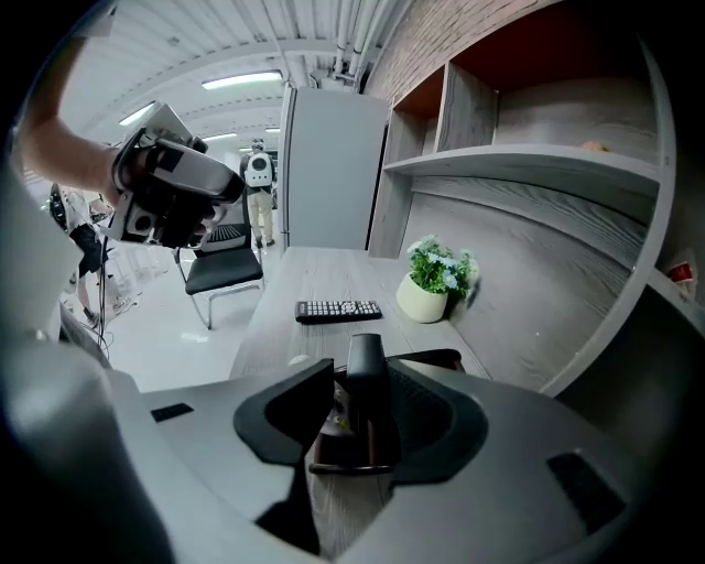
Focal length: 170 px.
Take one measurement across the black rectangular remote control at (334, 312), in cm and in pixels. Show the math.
True size ≈ 17.7 cm
Edge pixels: (295, 312), (380, 312)
Size in the image = 380 - 295 = 85 px
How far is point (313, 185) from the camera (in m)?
0.827
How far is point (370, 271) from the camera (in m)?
0.556
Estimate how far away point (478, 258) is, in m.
0.305
